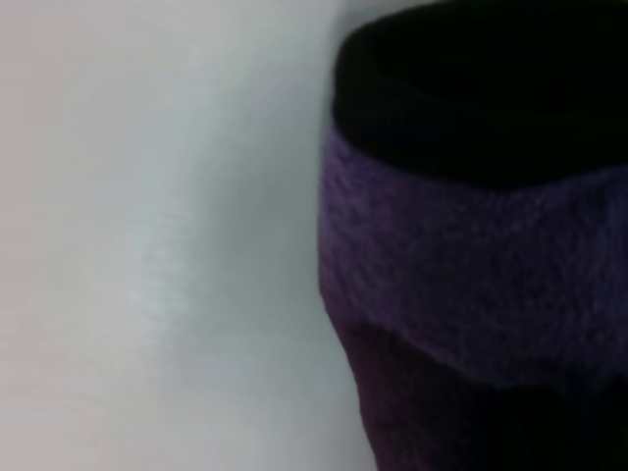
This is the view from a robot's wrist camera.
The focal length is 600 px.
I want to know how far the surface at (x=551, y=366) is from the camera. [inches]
Maybe 5.0 inches.
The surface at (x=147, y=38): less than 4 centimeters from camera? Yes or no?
No
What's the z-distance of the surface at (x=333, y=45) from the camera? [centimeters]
I'd say 10.2 centimeters.
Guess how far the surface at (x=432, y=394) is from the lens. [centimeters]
That's 12.8 centimeters.
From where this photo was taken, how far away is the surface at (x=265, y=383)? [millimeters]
The surface at (x=265, y=383) sits about 134 millimeters away.
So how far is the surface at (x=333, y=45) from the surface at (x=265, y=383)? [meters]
Approximately 0.074 meters.
